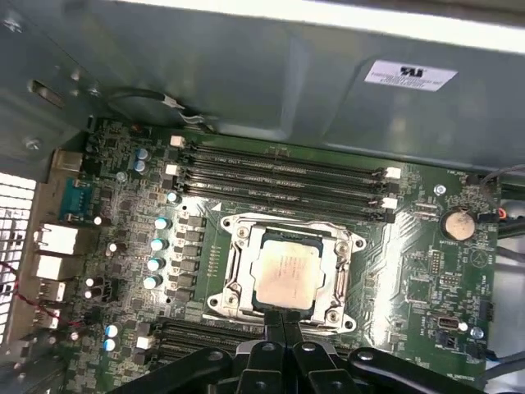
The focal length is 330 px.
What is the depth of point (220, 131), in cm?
24.3
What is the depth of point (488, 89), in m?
0.129
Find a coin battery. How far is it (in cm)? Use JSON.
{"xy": [458, 223], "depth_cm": 22.6}
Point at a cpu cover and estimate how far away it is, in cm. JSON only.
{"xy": [232, 275], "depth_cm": 22.8}
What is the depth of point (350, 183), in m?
0.233
